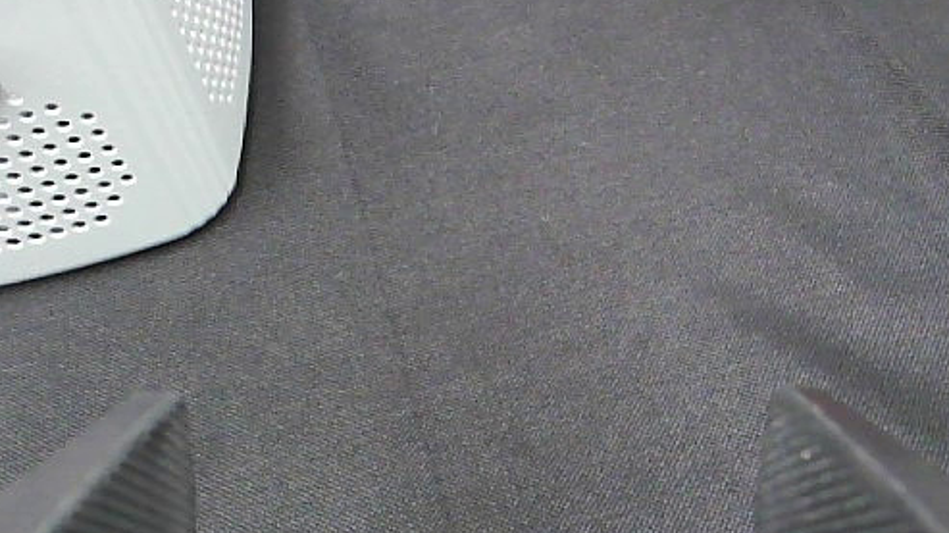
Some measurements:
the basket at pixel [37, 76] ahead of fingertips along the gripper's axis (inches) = 10.1
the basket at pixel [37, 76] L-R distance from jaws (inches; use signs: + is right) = -6.3
